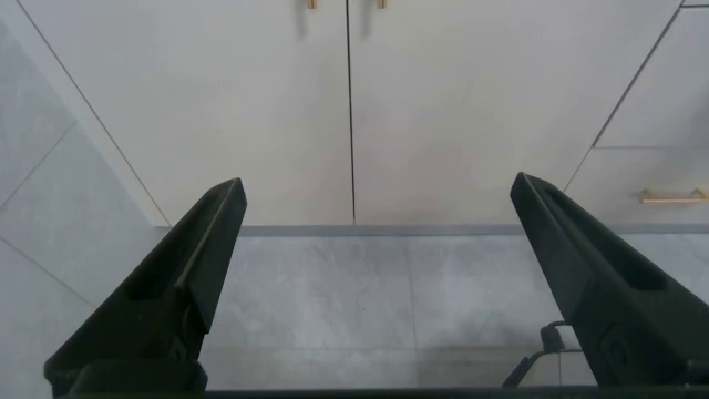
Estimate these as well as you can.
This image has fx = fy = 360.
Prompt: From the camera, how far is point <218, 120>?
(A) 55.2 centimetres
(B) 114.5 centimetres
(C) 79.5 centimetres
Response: A

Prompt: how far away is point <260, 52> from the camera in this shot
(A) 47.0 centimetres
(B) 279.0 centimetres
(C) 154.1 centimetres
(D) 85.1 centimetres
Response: A

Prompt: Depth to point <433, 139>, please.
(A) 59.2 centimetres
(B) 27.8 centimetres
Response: A

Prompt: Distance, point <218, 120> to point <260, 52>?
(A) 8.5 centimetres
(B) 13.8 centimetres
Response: B

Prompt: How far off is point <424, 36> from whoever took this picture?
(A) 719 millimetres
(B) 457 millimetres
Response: B

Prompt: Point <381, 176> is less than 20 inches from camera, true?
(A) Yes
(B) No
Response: B

